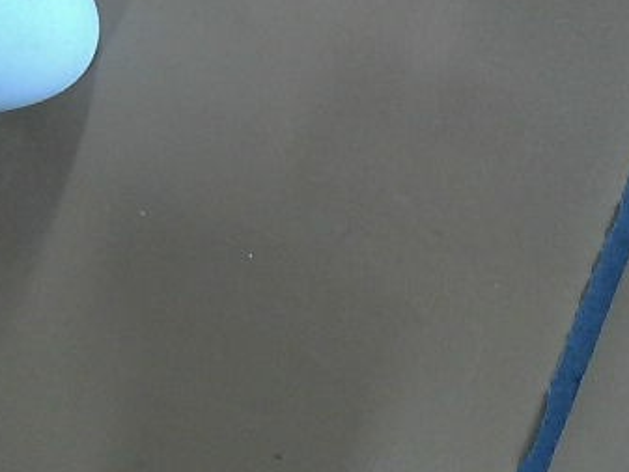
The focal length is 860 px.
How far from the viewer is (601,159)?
0.986ft

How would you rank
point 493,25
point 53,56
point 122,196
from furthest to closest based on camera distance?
point 122,196 > point 493,25 > point 53,56

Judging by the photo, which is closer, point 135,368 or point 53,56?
point 53,56

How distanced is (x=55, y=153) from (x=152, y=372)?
0.088 m

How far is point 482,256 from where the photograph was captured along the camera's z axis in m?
0.308

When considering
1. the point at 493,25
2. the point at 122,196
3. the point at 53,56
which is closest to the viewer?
the point at 53,56

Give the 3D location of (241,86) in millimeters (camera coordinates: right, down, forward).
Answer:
(-27, -55, 316)

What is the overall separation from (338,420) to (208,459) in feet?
0.165

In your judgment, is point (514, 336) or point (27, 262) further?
point (27, 262)

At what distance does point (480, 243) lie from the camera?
1.011 feet

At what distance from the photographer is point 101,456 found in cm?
33.1

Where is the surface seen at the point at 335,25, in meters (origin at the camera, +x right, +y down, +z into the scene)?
(0.007, -0.077, 0.310)

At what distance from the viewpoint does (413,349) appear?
0.314 meters

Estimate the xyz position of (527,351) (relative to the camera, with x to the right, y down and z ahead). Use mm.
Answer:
(76, 41, 308)

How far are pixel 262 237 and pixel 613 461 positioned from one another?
149 mm

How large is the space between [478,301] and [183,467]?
0.406ft

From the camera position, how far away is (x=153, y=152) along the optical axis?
1.056 ft

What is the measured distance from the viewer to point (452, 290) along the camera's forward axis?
0.310 metres

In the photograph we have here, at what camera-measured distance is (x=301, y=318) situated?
318 mm

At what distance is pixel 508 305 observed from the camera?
308mm

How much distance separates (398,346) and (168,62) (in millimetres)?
134

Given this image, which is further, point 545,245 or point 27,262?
point 27,262
